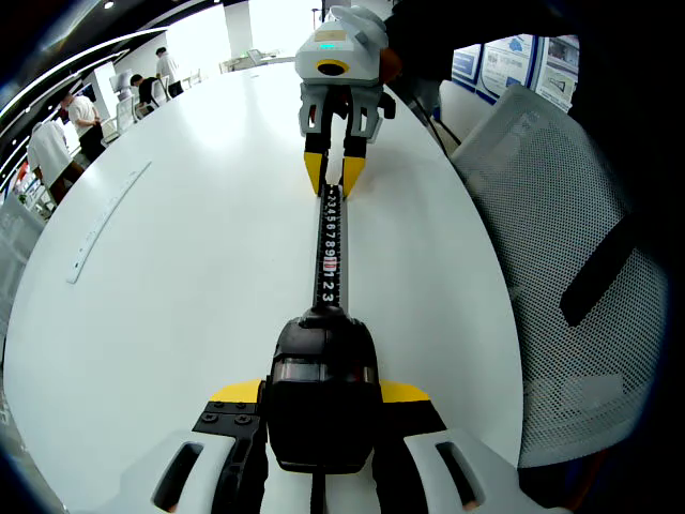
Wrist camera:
Point (373, 300) or point (168, 125), which one's closer?

point (373, 300)

nearer the camera? point (473, 211) or point (184, 402)

point (184, 402)

How far away from the viewer does point (469, 253) sit in cm? Leave out the unit.

20.9

Depth estimate for point (335, 129), please. Measure in cm. Leave out the unit.

35.0

Looking at this photo, what's the depth of point (260, 328) in cm? Leave out the unit.

16.9

Please give distance of point (373, 300) from point (168, 125). Measure in cm. Leave out the unit.

78.3

